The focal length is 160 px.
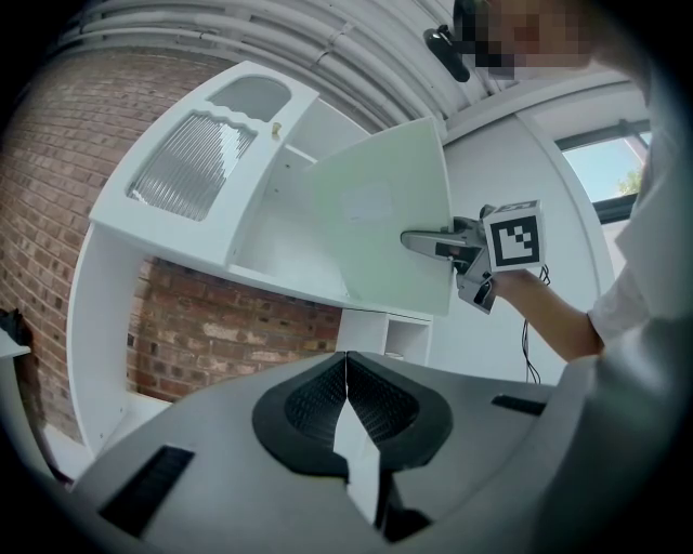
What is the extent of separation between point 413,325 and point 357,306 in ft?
1.193

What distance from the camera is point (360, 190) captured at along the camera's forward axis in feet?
0.794

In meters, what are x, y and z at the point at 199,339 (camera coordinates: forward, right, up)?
(0.406, -0.478, -0.211)

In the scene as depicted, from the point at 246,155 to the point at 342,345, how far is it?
0.618 metres

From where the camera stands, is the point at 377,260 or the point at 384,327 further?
the point at 384,327

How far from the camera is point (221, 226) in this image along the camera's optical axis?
22.8 centimetres

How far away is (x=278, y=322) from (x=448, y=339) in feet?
2.967

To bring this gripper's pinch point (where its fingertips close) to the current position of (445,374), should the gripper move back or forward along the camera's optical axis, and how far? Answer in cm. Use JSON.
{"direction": "back", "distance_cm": 5.1}

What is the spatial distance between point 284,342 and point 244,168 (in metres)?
0.565

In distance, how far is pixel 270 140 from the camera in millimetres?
285

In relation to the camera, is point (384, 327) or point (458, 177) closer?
point (384, 327)

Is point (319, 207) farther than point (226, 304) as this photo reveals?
No

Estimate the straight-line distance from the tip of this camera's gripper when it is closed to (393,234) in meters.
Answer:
0.202

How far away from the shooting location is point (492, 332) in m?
0.650

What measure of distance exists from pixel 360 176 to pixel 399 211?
80 millimetres

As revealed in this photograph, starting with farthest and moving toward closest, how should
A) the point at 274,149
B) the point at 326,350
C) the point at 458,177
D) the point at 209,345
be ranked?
the point at 458,177
the point at 326,350
the point at 209,345
the point at 274,149

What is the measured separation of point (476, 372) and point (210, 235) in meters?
1.151

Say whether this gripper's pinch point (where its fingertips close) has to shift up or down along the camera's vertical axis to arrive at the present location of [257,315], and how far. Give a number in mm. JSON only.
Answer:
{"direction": "down", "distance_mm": 91}

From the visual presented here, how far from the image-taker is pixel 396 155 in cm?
18.1

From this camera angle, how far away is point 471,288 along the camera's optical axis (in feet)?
0.672

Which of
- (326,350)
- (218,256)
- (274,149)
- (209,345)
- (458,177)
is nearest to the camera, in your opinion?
(218,256)

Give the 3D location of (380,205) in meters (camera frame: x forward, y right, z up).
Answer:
(0.239, 0.053, 0.108)

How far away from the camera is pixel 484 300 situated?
203 millimetres

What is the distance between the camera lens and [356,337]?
0.521 m

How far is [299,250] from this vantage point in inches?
22.82

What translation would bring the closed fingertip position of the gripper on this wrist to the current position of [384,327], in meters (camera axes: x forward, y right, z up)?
(0.334, 0.100, -0.096)

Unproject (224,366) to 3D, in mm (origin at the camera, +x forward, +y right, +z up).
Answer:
(439, -416, -313)
